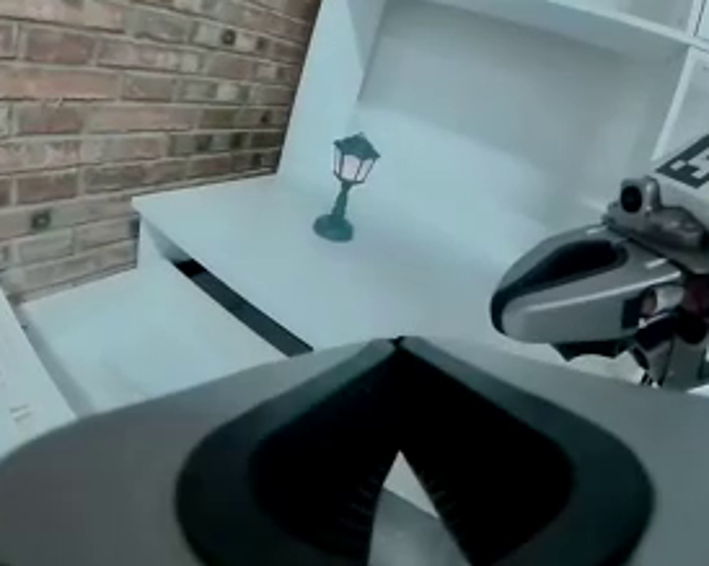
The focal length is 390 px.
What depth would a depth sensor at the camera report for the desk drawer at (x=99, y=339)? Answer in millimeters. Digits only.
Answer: 599
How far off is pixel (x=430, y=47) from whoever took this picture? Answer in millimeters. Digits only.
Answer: 836
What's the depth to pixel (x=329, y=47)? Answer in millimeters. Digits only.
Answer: 761
